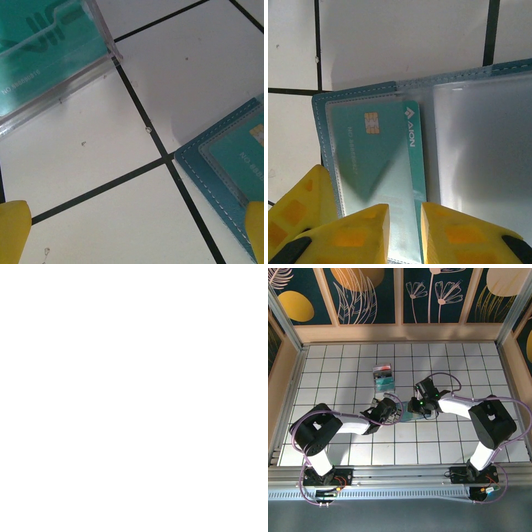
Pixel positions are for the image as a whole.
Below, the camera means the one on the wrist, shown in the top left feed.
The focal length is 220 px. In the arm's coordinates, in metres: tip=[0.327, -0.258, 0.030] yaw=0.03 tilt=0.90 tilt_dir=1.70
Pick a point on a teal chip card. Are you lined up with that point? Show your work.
Teal chip card: at (19, 39)
Spot straight below the gripper: (142, 216)
Error right in the image ≈ -0.068 m
Error up in the image ≈ 0.097 m
Image right, in the arm's axes = (cos(yaw), sin(yaw)) = (cos(0.03), sin(0.03)) = (1.000, 0.030)
Image up, in the arm's axes = (-sin(yaw), cos(yaw)) = (-0.030, 1.000)
Move = error right × image right + error up × image up = -0.068 × (1.000, 0.030) + 0.097 × (-0.030, 1.000) = (-0.071, 0.095) m
Target = tip + move = (0.327, -0.258) + (-0.071, 0.095) = (0.256, -0.163) m
Length of the move = √((-0.071)² + 0.095²) = 0.119 m
Lined up (within 0.02 m)? 0.119 ≥ 0.02, so no
